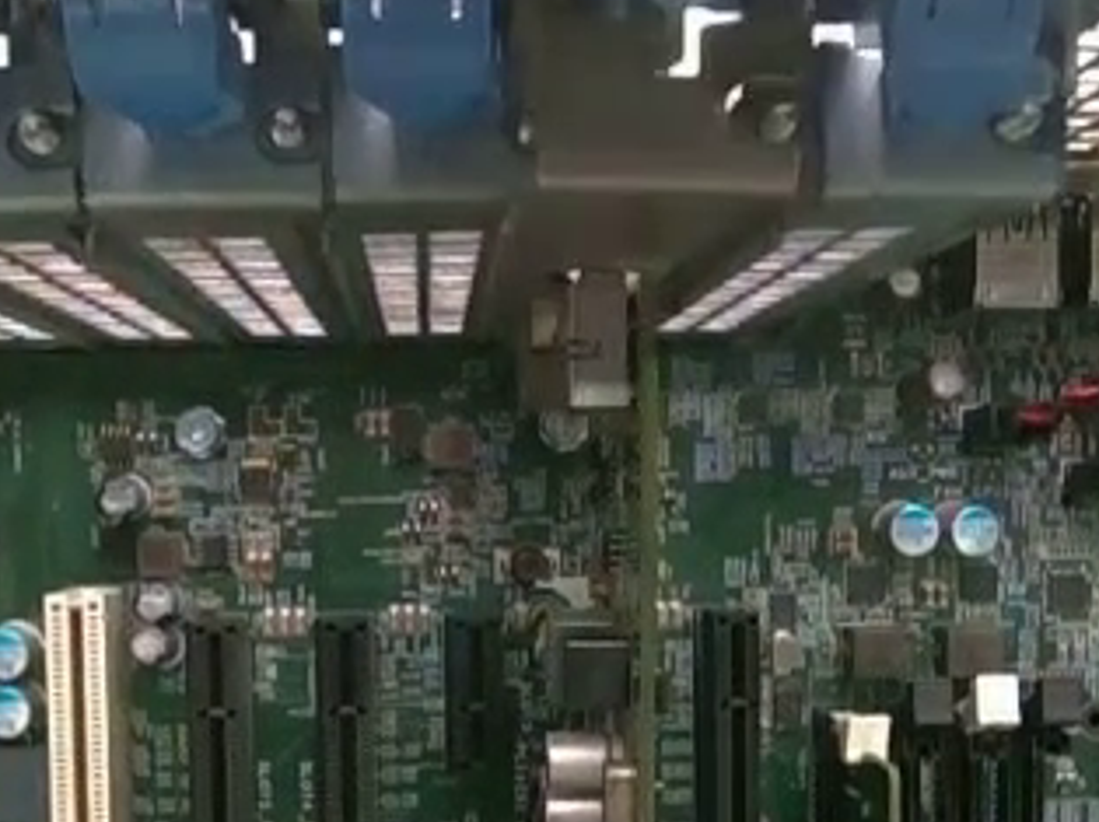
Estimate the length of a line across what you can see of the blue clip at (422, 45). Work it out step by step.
Actual size ≈ 1.2 cm
Edges: (341, 45), (498, 45)
Size in the image = 498 - 341 = 157 px
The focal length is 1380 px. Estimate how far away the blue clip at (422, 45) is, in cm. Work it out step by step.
Depth = focal length × actual size / size in the image = 1380 × 1.2 / 157 = 10.5 cm
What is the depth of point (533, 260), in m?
0.145
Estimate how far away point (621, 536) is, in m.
0.224
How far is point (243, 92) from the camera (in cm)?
10.9
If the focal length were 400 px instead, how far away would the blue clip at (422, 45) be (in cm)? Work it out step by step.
Depth = focal length × actual size / size in the image = 400 × 1.2 / 157 = 3.1 cm
